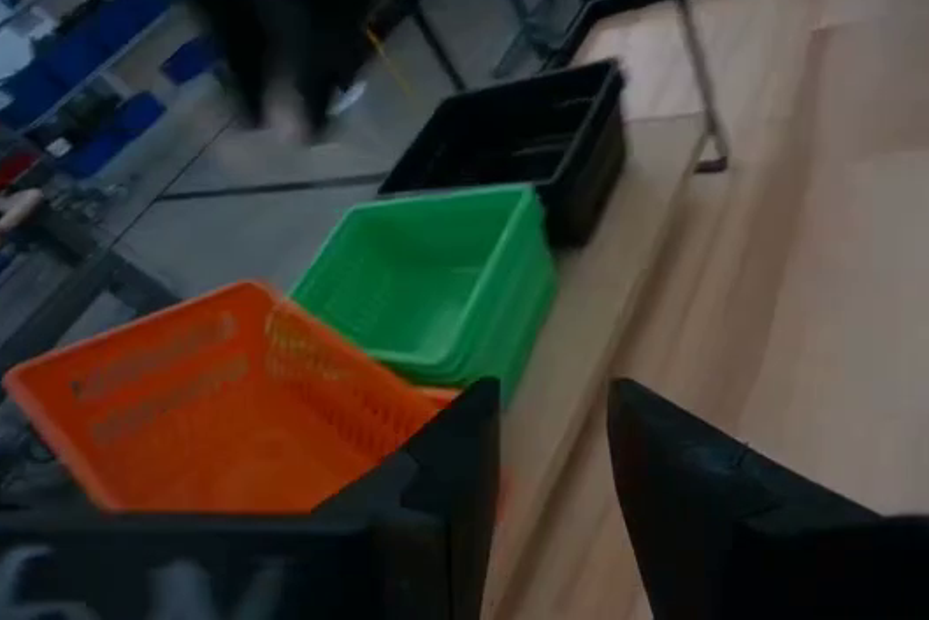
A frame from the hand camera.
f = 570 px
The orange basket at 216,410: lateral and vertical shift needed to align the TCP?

Left by 16.1 centimeters; down by 9.1 centimeters

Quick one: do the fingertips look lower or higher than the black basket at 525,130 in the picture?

Lower

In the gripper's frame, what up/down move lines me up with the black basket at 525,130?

Up by 3.6 centimeters

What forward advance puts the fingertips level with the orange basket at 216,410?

About 15.6 centimeters

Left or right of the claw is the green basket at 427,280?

Left

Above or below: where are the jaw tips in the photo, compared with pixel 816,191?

Below

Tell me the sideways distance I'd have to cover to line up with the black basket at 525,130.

Left by 0.1 centimeters

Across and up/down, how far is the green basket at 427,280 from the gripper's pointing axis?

Left by 6.7 centimeters; down by 5.7 centimeters

